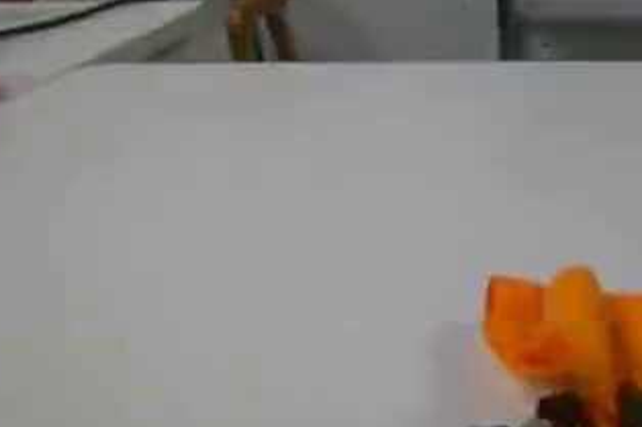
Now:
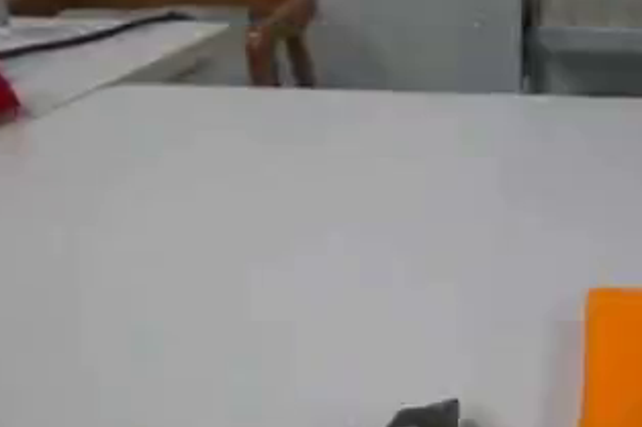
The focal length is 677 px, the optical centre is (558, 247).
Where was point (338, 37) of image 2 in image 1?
[318, 11]
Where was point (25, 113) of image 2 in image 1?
[2, 96]
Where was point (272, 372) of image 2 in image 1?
[244, 329]
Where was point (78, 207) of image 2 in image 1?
[58, 184]
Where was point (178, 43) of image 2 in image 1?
[156, 23]
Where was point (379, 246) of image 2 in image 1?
[347, 211]
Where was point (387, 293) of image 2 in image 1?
[354, 253]
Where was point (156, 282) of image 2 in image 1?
[134, 252]
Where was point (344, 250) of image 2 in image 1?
[314, 215]
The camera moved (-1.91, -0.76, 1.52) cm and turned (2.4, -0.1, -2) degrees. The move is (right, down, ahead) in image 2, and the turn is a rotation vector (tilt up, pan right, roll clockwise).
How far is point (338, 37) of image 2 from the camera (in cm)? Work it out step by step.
Match in image 1: (318, 11)
Lens distortion: small
Without the rotation = (318, 11) rotated by (-2.4, 0.1, 2) degrees = (330, 34)
Parallax in x = 330 - 338 = -8 px, too small to triangulate
Estimated depth ≈ 173.3 cm
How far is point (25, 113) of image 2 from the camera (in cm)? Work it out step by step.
Match in image 1: (2, 96)
Lens distortion: too large to triangulate
Estimated depth ≈ 50.3 cm
